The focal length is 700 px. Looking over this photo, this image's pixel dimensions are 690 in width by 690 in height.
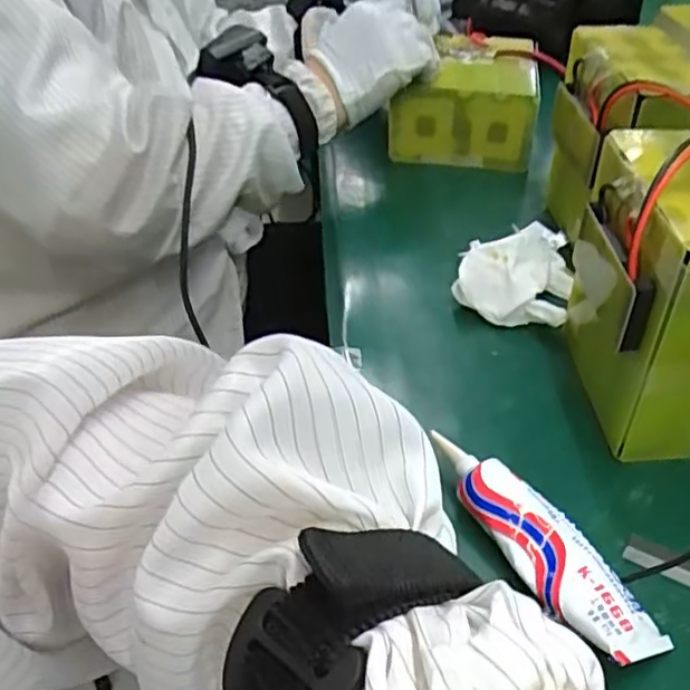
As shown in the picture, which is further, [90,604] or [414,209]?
[414,209]

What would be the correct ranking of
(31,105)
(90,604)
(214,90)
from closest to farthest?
1. (90,604)
2. (31,105)
3. (214,90)

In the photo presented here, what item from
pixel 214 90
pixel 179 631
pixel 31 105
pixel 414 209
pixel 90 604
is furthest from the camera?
pixel 414 209

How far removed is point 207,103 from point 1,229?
18.3cm

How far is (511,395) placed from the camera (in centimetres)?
48.2

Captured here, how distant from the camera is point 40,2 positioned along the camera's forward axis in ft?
1.784

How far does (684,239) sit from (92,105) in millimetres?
395

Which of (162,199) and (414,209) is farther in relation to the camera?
(414,209)

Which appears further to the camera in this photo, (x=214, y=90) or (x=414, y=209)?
(x=414, y=209)

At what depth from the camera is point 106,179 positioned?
1.788 feet

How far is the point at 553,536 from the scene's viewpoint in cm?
34.8

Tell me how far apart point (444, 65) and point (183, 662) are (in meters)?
0.740

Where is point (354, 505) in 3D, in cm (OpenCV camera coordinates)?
(0.3, 3.7, 15.4)

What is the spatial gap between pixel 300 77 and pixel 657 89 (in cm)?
31.3

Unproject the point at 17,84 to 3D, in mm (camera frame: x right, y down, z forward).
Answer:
(-202, -155, 527)

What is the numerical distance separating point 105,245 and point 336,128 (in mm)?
254

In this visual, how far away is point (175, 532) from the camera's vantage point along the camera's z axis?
15.3cm

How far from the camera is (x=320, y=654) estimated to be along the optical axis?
0.420ft

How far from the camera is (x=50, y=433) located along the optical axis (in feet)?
0.585

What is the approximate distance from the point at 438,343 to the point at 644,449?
17.6 cm

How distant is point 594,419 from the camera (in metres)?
0.445

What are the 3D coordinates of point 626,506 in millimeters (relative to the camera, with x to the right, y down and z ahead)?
(173, 99, 397)

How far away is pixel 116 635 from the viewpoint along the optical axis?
0.570ft
